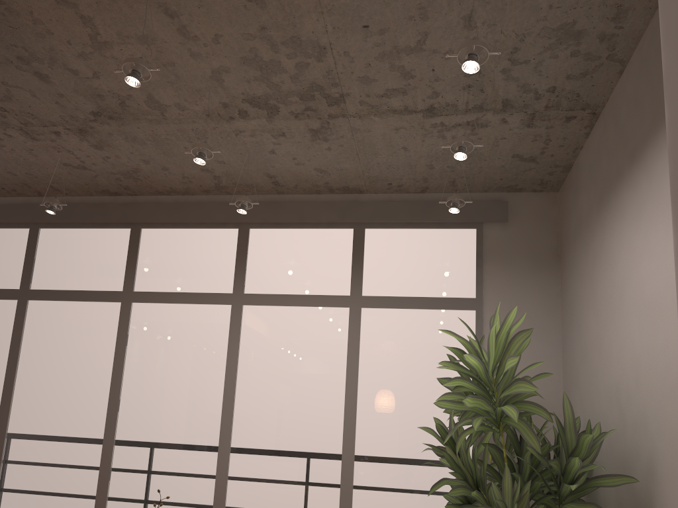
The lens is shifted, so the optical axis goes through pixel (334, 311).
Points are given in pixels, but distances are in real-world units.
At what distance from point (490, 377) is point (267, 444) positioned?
2301 mm

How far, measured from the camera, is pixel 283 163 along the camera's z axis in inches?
179

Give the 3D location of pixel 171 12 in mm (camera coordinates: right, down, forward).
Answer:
(-815, -1494, 2928)

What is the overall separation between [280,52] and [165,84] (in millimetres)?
827

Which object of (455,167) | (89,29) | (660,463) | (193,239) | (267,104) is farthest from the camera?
(193,239)

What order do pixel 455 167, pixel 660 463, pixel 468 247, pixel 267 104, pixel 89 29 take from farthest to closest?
1. pixel 468 247
2. pixel 455 167
3. pixel 267 104
4. pixel 89 29
5. pixel 660 463

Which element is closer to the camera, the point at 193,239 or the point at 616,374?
the point at 616,374

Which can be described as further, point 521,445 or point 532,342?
point 532,342

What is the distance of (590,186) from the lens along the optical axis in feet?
12.5

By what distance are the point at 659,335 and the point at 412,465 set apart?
7.73ft

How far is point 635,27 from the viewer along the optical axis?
284 cm

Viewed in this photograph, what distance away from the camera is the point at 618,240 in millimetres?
3206

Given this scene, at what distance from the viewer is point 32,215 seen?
5451 mm

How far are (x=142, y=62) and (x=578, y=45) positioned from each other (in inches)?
85.2

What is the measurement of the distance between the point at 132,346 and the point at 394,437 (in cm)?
238

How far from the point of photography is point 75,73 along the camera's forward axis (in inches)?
138

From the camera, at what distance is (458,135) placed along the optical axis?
13.0 feet

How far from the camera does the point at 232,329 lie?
4961 millimetres

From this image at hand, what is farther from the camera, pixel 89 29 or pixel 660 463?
pixel 89 29

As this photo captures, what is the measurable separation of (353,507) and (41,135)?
3647mm

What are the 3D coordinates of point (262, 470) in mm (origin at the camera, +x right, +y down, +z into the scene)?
(-580, 1283, 4684)

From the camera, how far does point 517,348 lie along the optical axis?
9.82 ft

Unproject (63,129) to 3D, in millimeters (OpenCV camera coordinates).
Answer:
(-1948, -1303, 4195)
